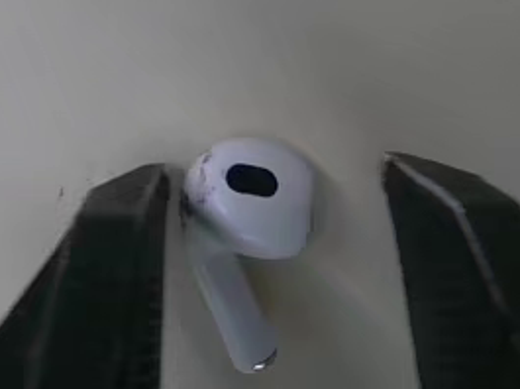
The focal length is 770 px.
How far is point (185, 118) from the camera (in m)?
0.103
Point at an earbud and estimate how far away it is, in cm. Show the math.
Position in the image: (248, 189)
Edge pixels: (235, 363), (252, 140)
Span in pixels = sqrt((252 - 235)**2 + (363 - 140)**2) = 224 px
True span ~ 2.9 cm
Distance = focal length * true span / span in pixels = 770 * 2.9 / 224 = 10.0 cm
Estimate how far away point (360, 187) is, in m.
0.102
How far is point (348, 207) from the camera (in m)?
0.102
